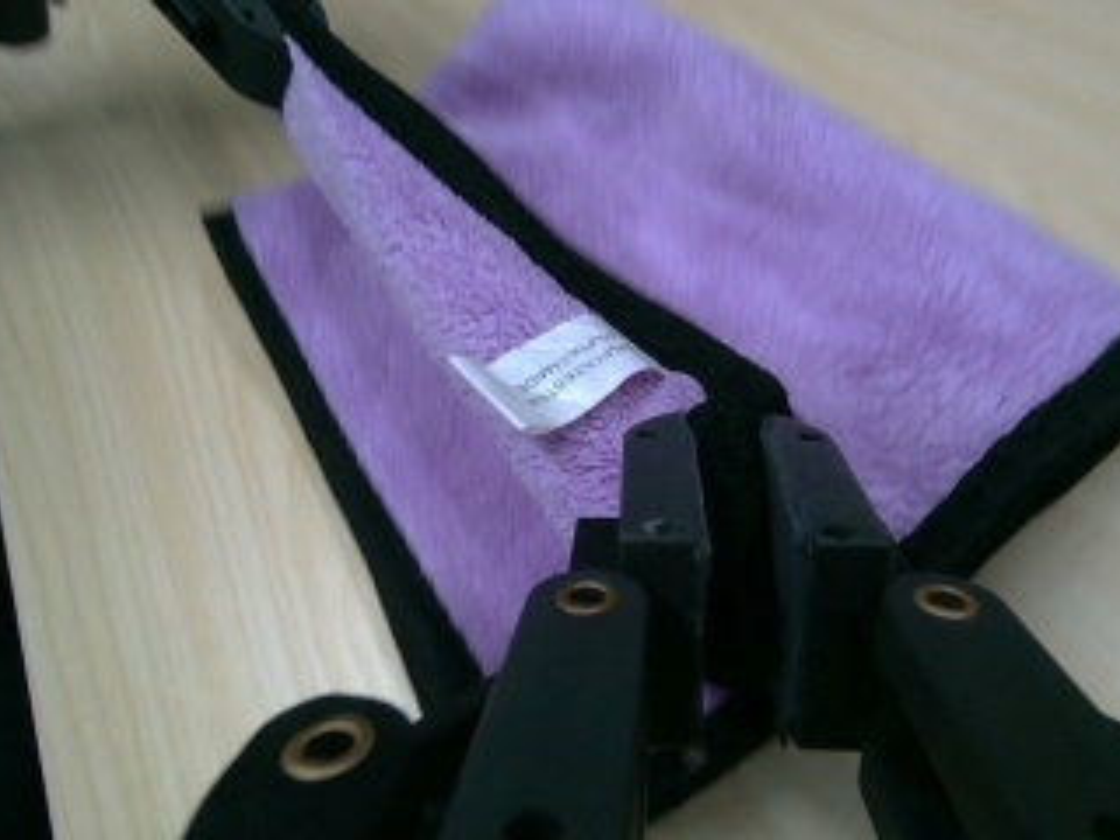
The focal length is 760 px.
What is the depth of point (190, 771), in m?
0.139
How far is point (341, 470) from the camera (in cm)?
16.7
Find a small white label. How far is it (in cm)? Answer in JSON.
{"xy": [530, 390], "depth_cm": 11.3}
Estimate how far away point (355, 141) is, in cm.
16.3
